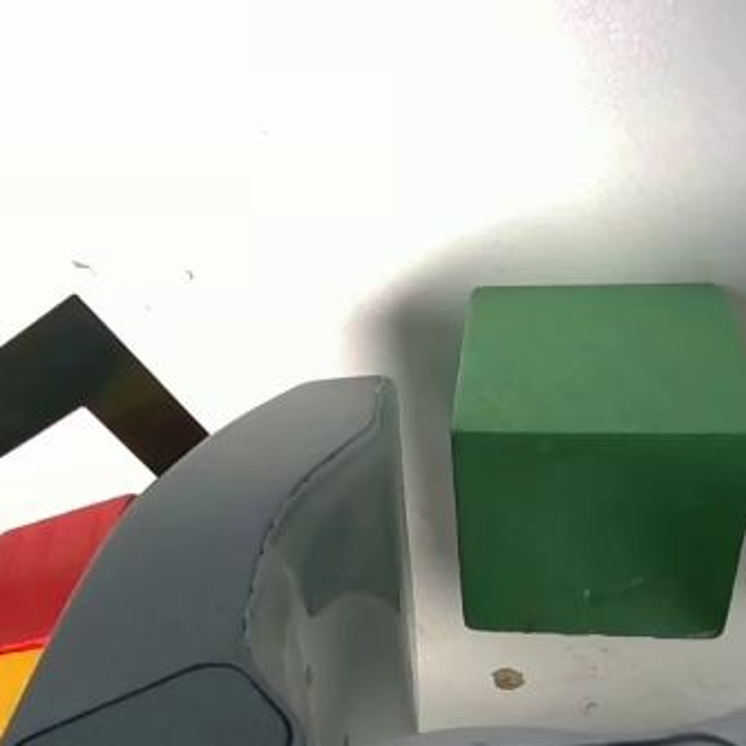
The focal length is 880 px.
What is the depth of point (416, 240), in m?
0.142
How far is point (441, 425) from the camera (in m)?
0.165
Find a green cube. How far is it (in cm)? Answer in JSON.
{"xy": [608, 429], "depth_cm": 11.2}
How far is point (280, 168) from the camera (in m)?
0.137
